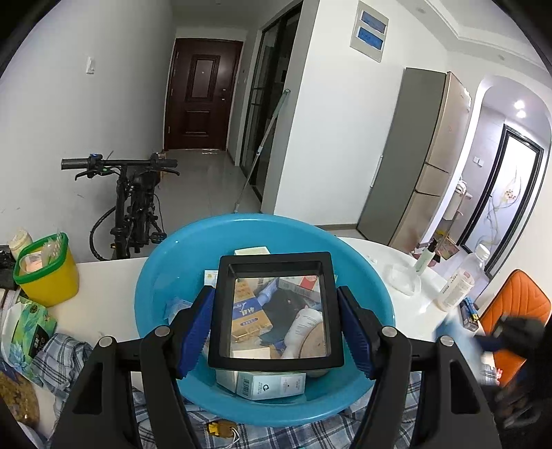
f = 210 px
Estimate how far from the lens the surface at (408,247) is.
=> 178.4 cm.
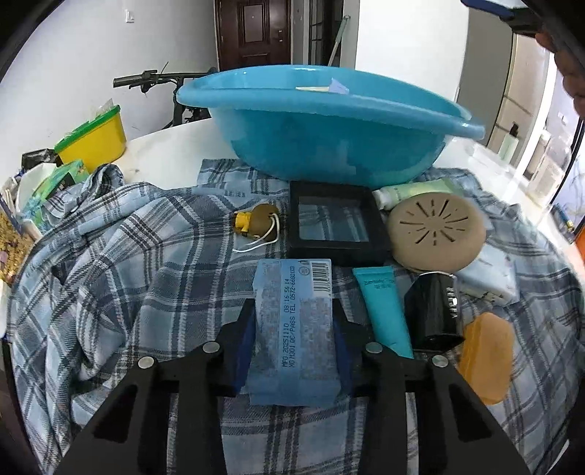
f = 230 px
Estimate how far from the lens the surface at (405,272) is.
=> 14.4 cm.
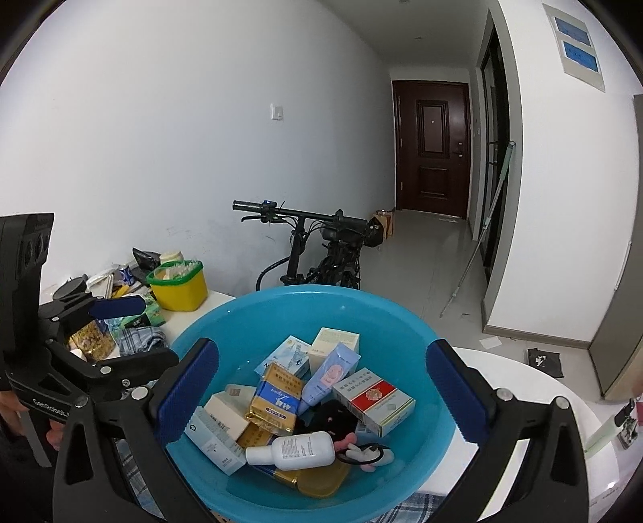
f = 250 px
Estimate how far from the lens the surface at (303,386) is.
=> 30.1 cm.
